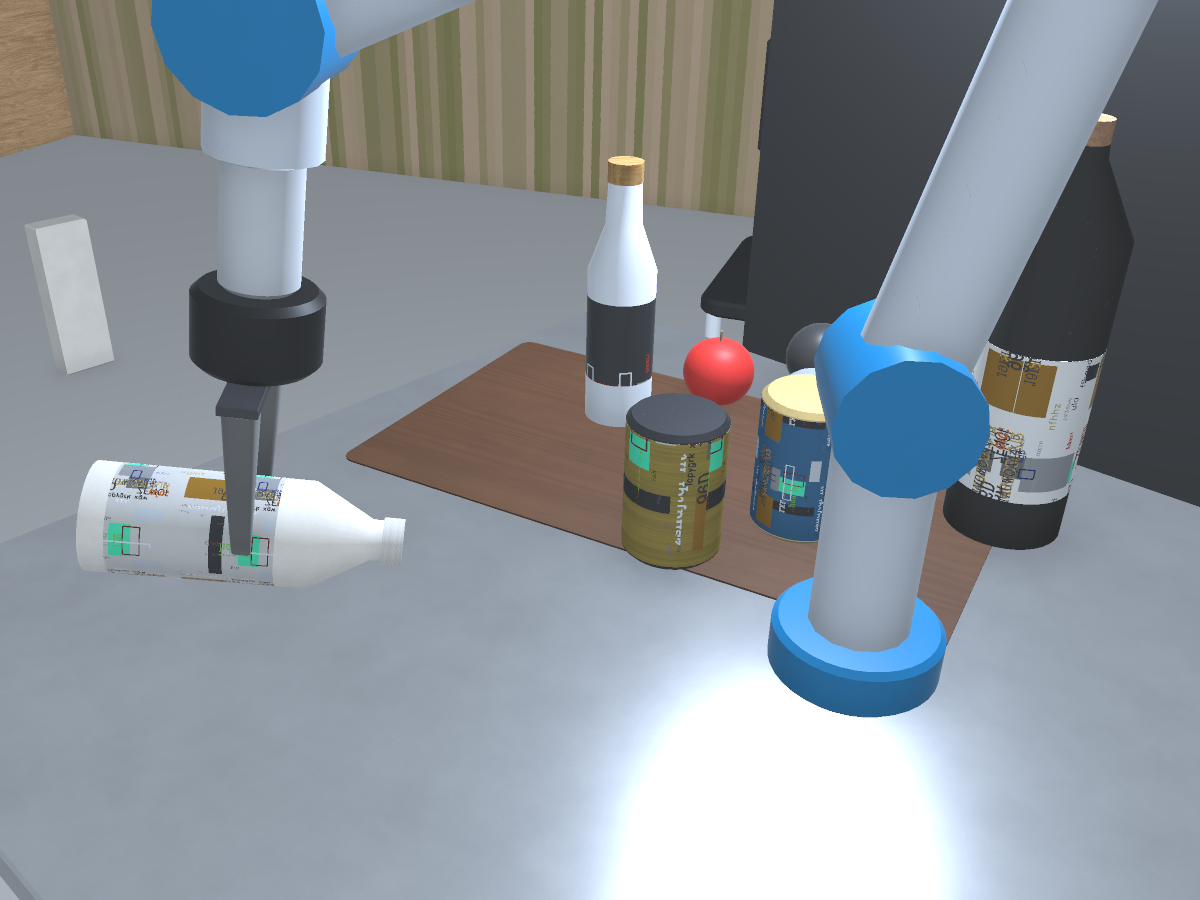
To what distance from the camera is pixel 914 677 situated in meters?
0.671

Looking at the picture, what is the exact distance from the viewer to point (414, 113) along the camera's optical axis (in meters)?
4.263

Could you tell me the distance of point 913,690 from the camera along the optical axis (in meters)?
0.676

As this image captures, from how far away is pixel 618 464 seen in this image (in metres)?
0.951

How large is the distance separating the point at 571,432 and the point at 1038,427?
1.282 feet

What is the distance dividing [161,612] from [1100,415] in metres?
0.995

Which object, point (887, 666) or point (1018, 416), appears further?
point (1018, 416)

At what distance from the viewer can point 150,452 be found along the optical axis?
2.417 meters

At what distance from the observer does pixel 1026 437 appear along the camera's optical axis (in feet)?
2.645

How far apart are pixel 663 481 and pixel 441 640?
0.604ft

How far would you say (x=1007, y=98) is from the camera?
533 mm

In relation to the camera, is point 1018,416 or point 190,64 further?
point 1018,416

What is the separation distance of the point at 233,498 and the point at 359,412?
0.393m

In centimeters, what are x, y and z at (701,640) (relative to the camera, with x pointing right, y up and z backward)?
(6.7, -12.6, -74.8)

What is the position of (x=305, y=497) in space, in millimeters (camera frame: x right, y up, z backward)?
(-180, -29, -689)

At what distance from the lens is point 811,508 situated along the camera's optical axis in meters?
0.831

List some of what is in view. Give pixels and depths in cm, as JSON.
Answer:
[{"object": "can", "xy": [791, 460], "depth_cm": 81.6}]

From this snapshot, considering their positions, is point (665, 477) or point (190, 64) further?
point (665, 477)
